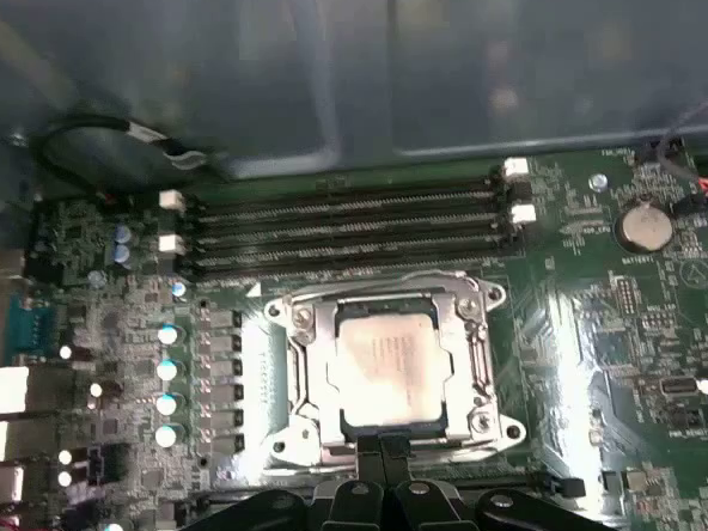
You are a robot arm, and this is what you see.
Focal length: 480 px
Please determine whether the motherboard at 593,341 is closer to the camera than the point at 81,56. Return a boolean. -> False
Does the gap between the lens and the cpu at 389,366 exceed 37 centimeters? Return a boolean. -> False
